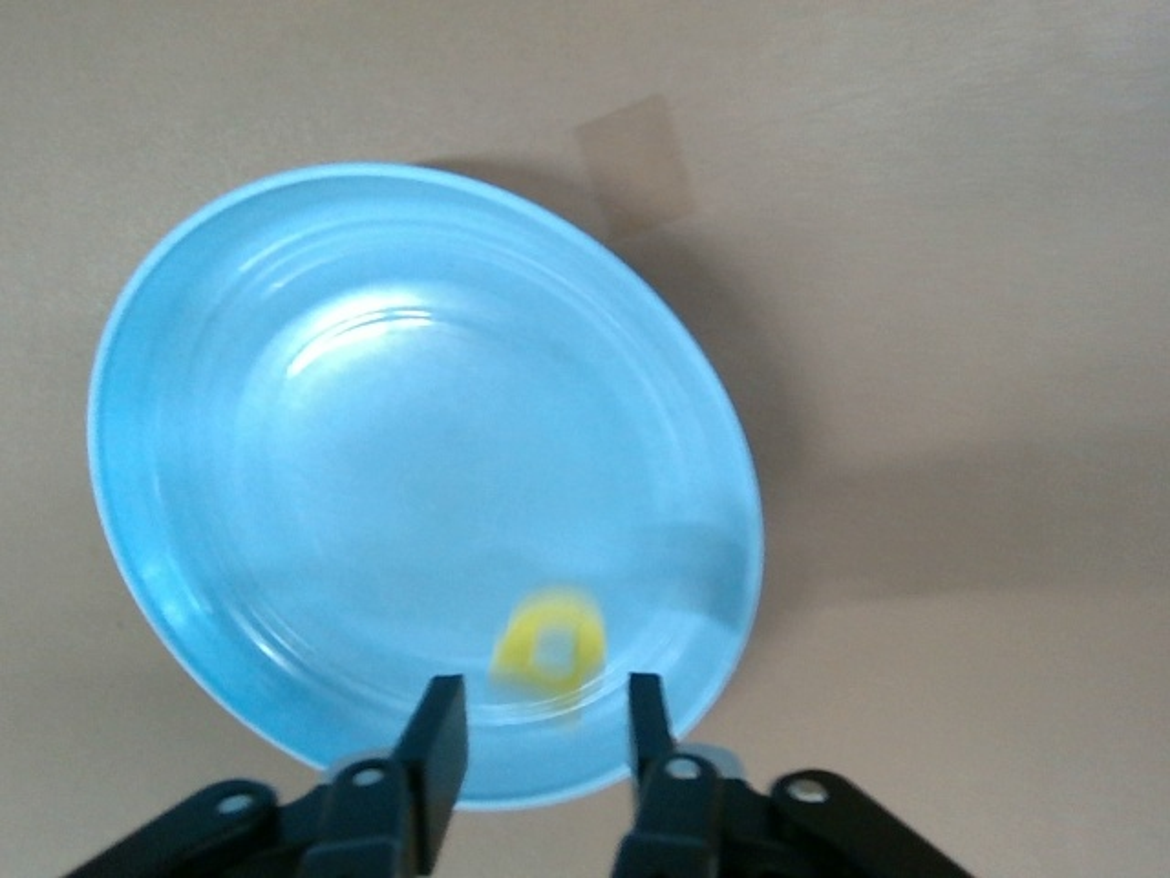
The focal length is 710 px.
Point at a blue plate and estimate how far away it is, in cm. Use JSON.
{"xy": [392, 406], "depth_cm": 20.8}
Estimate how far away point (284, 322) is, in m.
0.203
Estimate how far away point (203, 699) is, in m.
0.272
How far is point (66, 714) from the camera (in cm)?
29.0
